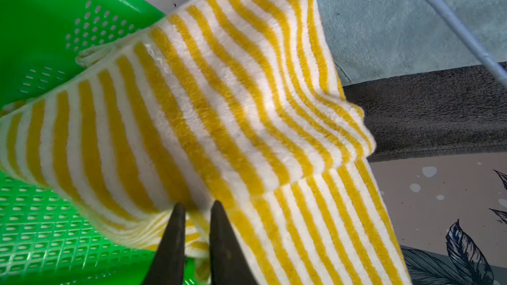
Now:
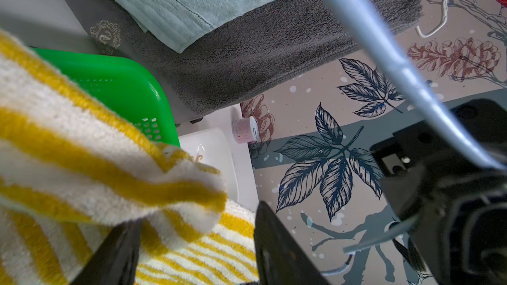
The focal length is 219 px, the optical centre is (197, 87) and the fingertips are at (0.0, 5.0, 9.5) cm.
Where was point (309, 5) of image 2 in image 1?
[471, 85]
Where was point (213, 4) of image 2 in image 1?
[363, 62]
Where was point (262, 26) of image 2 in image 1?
[406, 93]
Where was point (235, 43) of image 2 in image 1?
[371, 102]
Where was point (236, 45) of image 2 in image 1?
[371, 104]
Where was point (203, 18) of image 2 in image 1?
[344, 72]
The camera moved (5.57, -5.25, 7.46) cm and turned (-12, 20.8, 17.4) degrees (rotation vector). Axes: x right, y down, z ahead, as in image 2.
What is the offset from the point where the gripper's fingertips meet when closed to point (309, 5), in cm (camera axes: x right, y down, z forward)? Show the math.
Same point in image 1: (471, 85)
Lens distortion: small, but non-square pixels can throw off triangulation
Estimated depth ≈ 24.7 cm
Right of the camera ≈ 12.6 cm
Down from the camera ≈ -8.7 cm
Offset = (right, down, depth) - fingertips = (12.6, -8.7, 24.7) - (0.0, 5.0, 9.5) = (12.6, -13.7, 15.2) cm
Between the fingers? no
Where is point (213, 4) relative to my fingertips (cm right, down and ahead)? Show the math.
Same point in image 1: (363, 62)
Lens distortion: small
Without the rotation = (363, 62) rotated by (12, -20.8, -17.4) degrees = (249, -11)
Disparity in x = 249 - 213 = 36 px
Pixels from centre = 249 - 197 = 52 px
Depth = (focal length · move right - pixels from centre · move ahead) / disparity = (219 · 5.57 - 52 · 7.46) / 36 = (1219.83 - 387.92) / 36 = 831.91 / 36 = 23.1 cm
Right of the camera ≈ 1.8 cm
Down from the camera ≈ -8.2 cm
Offset = (right, down, depth) - fingertips = (1.8, -8.2, 23.1) - (0.0, 5.0, 9.5) = (1.8, -13.2, 13.6) cm
Between the fingers? no
